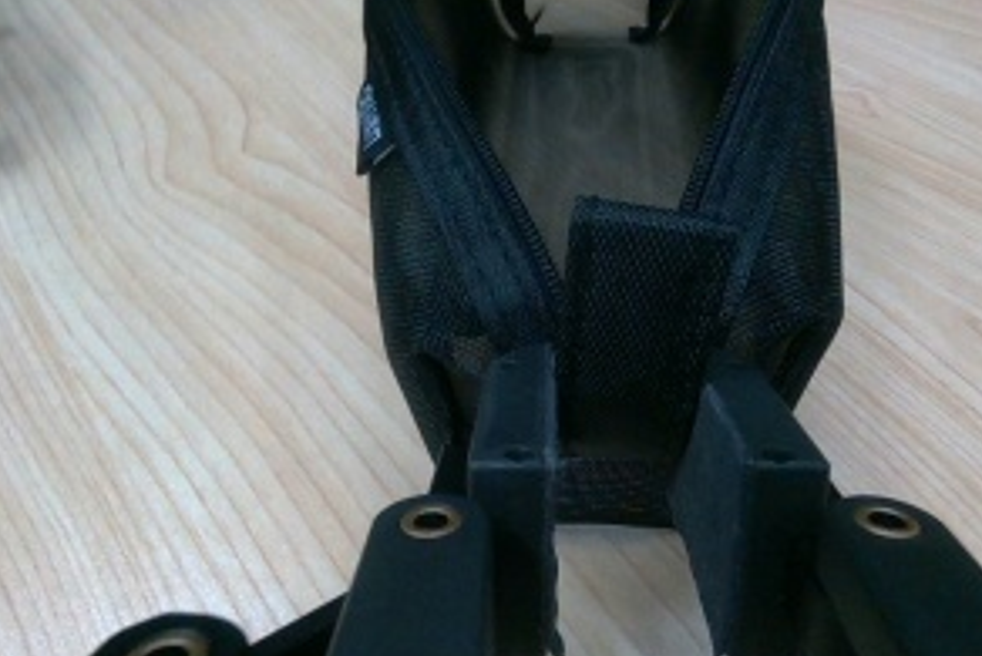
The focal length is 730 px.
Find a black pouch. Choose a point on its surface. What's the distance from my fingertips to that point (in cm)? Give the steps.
Where the fingertips would meet: pixel (601, 418), depth ≈ 11.2 cm
Black pouch: pixel (617, 163), depth ≈ 22.3 cm
Forward = object depth − fingertip depth = 22.3 − 11.2 = 11.1 cm
Right of the fingertips ≈ 1.4 cm
Down from the fingertips ≈ -7.2 cm
Total distance = √(forward² + right² + down²) = √(11.1² + 1.4² + (-7.2)²) = 13.3 cm
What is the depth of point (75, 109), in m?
0.256
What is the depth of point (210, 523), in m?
0.154
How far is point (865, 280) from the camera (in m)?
0.189
